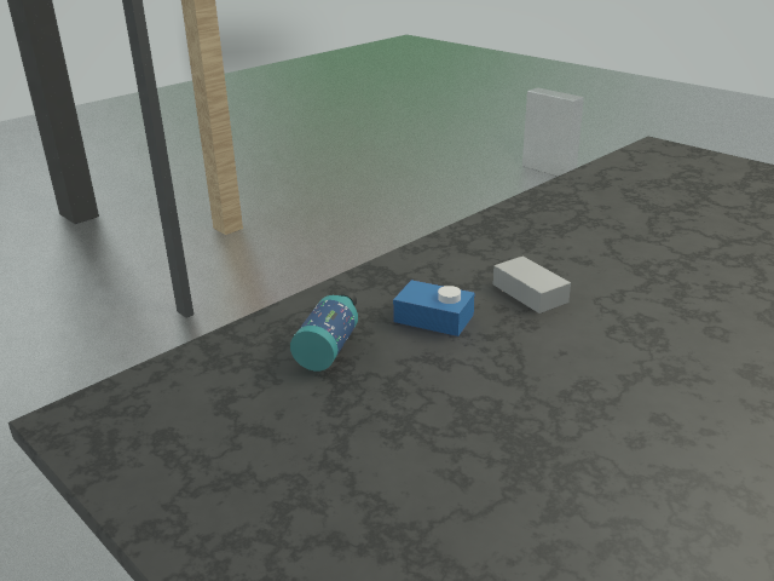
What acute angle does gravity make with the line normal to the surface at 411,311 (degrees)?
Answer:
approximately 90°
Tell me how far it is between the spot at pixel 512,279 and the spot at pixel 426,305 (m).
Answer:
approximately 0.165 metres
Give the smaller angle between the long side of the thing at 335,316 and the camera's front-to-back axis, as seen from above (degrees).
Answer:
approximately 17°
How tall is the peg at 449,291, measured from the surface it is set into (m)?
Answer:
approximately 0.012 metres
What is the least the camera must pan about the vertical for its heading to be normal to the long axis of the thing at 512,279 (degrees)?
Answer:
approximately 58°
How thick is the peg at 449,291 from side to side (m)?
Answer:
approximately 0.033 metres
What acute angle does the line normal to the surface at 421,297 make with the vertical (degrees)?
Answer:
approximately 0°
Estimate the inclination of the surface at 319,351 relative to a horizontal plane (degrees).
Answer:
approximately 90°
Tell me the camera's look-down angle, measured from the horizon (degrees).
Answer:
approximately 29°
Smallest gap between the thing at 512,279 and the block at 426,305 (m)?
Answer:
approximately 0.083 metres
